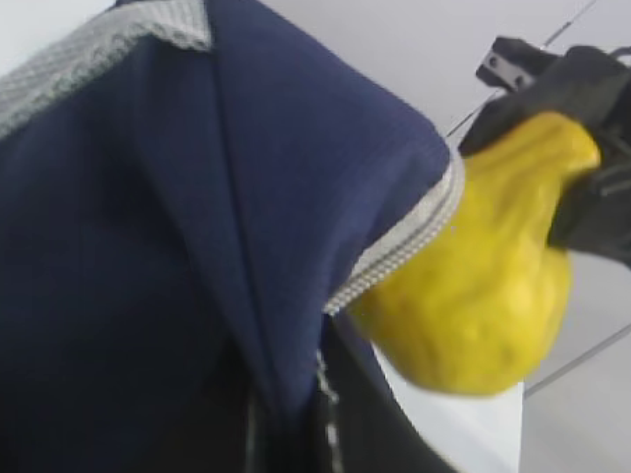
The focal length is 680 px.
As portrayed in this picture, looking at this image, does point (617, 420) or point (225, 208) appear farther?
point (617, 420)

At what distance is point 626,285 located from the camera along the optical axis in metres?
0.848

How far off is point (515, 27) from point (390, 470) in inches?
30.99

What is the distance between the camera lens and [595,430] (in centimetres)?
92.8

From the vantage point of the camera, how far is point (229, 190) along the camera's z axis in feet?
0.339

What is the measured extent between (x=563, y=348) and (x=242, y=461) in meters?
0.894

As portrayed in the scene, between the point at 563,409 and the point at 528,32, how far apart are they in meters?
0.483

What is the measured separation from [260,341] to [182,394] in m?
0.030

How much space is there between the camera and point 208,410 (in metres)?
0.084

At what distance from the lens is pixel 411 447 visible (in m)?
0.080

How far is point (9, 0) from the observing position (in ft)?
1.610

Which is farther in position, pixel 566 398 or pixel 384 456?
pixel 566 398

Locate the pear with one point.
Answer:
(482, 288)

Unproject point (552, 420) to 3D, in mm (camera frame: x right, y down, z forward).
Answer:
(307, 238, 948)

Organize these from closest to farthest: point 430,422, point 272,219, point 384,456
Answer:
point 384,456 < point 272,219 < point 430,422

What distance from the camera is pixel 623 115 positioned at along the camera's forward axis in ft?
0.971

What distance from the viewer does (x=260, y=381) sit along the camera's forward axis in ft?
0.306

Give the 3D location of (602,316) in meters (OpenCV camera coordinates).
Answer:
(0.345, 0.094, 0.870)
